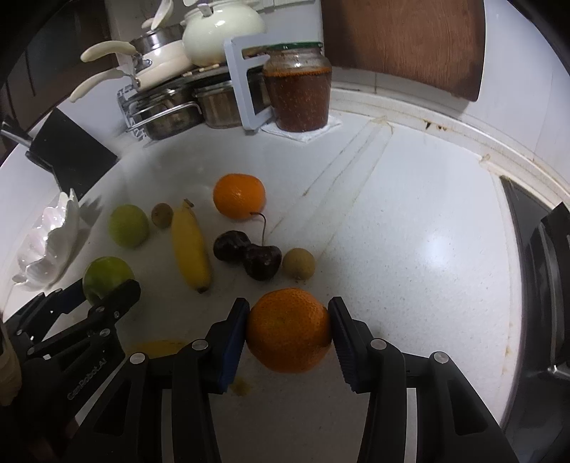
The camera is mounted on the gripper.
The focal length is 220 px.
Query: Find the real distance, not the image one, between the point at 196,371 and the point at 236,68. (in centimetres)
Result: 32.7 cm
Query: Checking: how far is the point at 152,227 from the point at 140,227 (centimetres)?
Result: 2.7 cm
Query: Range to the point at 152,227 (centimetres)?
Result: 21.9 cm
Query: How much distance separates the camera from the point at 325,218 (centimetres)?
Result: 19.5 cm
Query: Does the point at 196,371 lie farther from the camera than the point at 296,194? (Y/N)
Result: N
